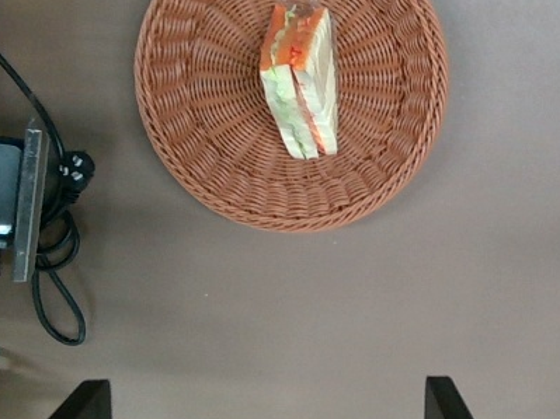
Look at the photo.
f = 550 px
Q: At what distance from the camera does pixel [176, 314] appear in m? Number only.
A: 0.650
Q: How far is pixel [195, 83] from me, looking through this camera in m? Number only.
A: 0.554
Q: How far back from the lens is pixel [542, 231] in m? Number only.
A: 0.577
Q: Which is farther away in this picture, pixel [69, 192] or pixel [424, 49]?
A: pixel [69, 192]
